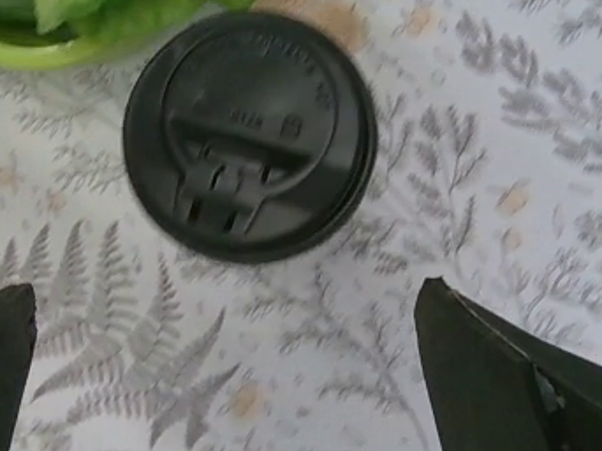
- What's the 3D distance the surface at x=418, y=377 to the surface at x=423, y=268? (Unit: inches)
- 2.1 in.
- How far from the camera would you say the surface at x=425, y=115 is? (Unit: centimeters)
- 34.6 cm.
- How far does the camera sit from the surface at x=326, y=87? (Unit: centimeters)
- 23.1 cm.
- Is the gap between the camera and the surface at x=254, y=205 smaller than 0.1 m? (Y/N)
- N.
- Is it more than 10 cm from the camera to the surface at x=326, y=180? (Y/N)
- Y.
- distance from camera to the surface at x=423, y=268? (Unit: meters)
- 0.342 m.
